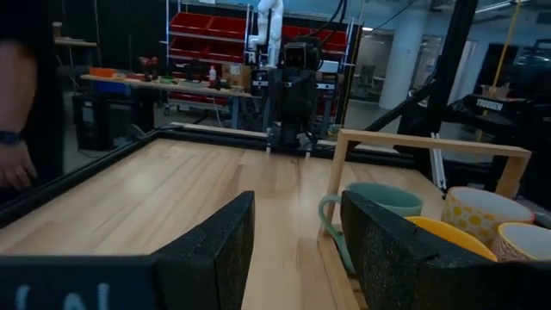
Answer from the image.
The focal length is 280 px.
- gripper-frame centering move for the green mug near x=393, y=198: Right by 14.1 cm / down by 12.0 cm.
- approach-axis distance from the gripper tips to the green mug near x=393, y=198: 23.0 cm.
